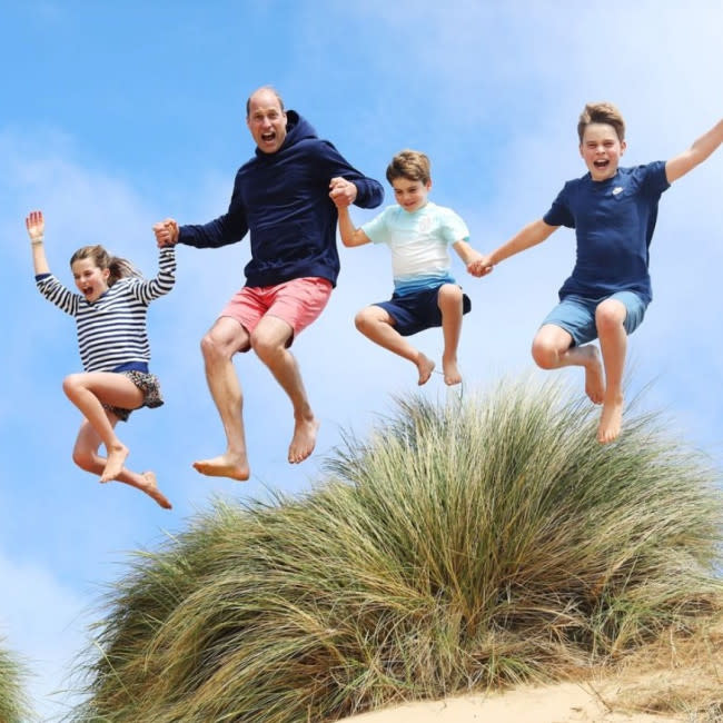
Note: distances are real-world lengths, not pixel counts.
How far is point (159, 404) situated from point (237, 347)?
750mm

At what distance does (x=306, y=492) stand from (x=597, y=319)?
6.97 feet

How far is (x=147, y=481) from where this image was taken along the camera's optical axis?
7.81 metres

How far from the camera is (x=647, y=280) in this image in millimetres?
6883

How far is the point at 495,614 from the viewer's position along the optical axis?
6.27 metres

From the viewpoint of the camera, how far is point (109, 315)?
25.5ft

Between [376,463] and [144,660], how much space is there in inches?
83.1

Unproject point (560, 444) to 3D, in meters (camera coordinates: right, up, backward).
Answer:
(1.18, -0.49, -6.90)

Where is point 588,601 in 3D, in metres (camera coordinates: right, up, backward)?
(1.25, -1.32, -6.39)

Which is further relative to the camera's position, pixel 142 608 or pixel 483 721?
pixel 142 608

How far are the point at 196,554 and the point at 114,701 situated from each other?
1.15 metres

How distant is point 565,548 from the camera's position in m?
6.40

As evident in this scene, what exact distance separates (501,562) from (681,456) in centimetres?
154

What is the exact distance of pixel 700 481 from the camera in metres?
7.09

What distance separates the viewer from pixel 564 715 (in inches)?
220

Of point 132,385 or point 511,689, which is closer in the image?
point 511,689

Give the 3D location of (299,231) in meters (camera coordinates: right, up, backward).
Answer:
(-0.40, 0.84, -7.49)

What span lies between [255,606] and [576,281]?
8.78 feet

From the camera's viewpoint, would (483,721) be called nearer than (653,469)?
Yes

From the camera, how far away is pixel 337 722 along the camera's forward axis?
5.98m

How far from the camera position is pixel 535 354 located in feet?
22.0
